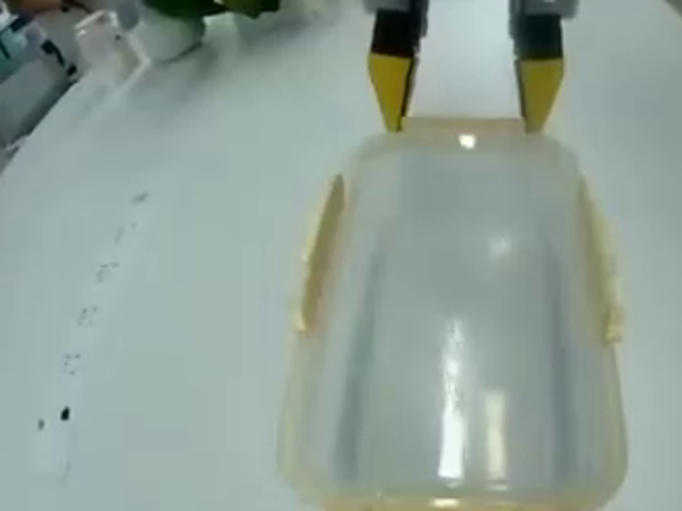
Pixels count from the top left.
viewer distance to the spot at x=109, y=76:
67.4 cm
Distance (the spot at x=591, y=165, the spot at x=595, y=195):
3.1 cm
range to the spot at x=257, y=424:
22.6 cm
